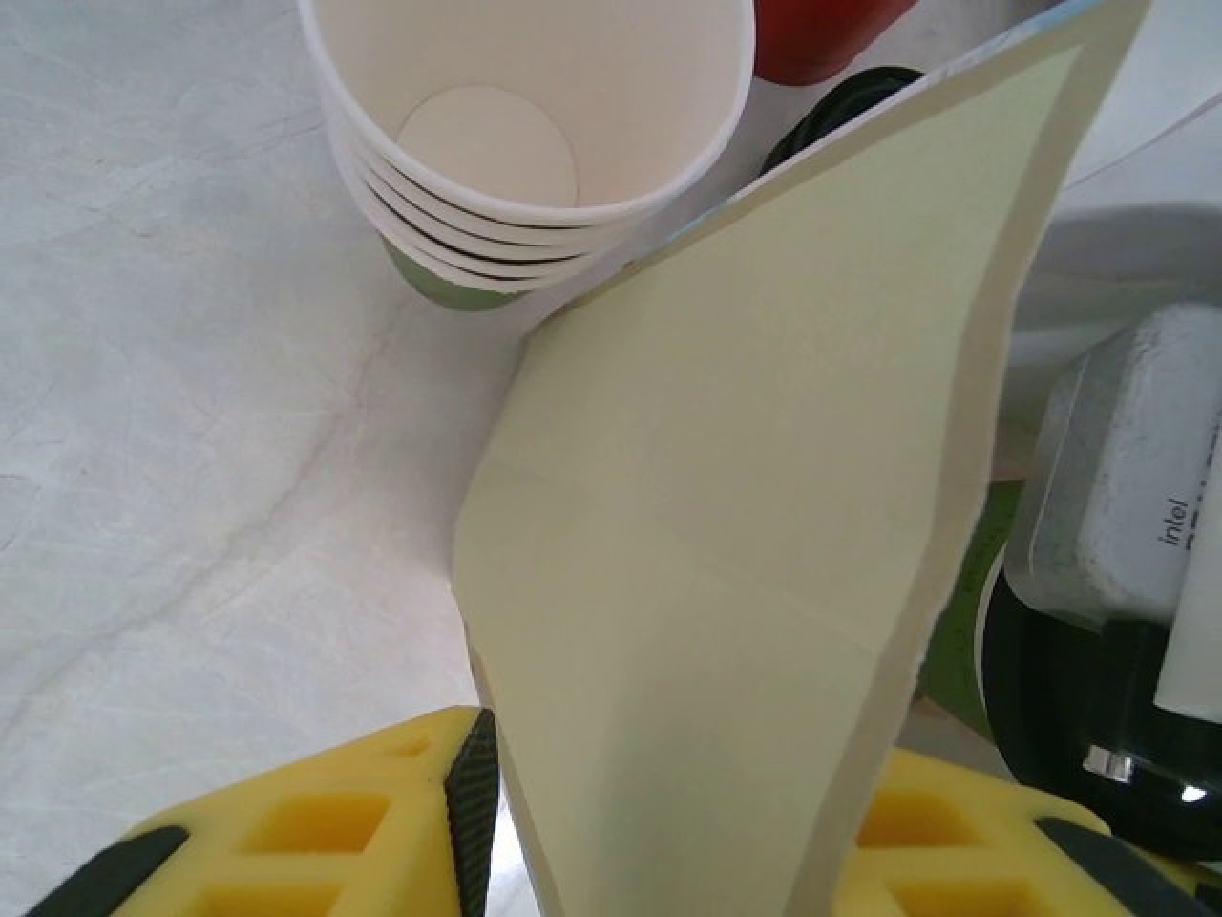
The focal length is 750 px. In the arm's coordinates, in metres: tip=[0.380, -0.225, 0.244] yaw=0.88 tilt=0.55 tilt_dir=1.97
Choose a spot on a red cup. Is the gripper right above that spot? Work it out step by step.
Red cup: pixel (808, 39)
Where the gripper would land: (453, 563)
Gap right in the image ≈ 0.143 m
Gap up in the image ≈ 0.216 m
Image right, in the arm's axes = (cos(yaw), sin(yaw)) = (cos(0.88), sin(0.88)) = (0.637, 0.771)
Image up, in the arm's axes = (-sin(yaw), cos(yaw)) = (-0.771, 0.637)
Move = gap right × image right + gap up × image up = 0.143 × (0.637, 0.771) + 0.216 × (-0.771, 0.637) = (-0.075, 0.248) m
Goal = tip + move = (0.380, -0.225) + (-0.075, 0.248) = (0.305, 0.023) m
Length of the move = √((-0.075)² + 0.248²) = 0.259 m
Lined up (within 0.02 m)? 0.259 ≥ 0.02, so no
